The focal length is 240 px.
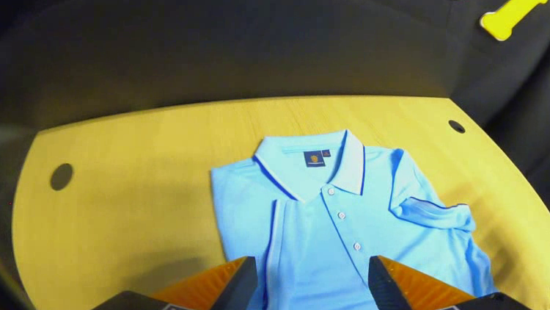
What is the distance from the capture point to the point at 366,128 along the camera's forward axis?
414 mm

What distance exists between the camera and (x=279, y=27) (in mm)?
266

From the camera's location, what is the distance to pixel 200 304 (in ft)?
0.263

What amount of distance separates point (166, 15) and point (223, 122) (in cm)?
22.2

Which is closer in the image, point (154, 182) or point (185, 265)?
point (185, 265)

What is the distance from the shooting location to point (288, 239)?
9.53 inches

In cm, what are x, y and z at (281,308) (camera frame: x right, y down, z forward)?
(-0.3, 16.7, 18.5)

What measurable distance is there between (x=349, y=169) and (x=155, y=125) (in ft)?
1.055

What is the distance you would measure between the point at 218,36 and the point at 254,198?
0.761 feet

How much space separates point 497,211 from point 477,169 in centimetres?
12.6

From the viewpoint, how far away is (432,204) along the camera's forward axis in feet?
0.851

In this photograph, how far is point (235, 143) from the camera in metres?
0.356

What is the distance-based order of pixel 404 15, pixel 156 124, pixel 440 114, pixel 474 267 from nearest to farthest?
pixel 474 267 < pixel 404 15 < pixel 156 124 < pixel 440 114

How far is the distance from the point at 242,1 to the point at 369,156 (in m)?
0.309

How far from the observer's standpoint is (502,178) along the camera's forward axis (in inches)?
14.29

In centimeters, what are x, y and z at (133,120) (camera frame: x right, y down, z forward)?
(-25.8, -6.9, 36.3)

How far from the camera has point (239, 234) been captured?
0.800 feet

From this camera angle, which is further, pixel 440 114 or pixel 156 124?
pixel 440 114

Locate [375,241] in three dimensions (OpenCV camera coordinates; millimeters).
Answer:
(116, 119, 248)

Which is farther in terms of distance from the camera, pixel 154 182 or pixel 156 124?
pixel 156 124

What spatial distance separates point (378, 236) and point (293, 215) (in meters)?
0.109

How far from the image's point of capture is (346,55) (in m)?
0.343

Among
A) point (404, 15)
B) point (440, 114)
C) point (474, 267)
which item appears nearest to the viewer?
point (474, 267)
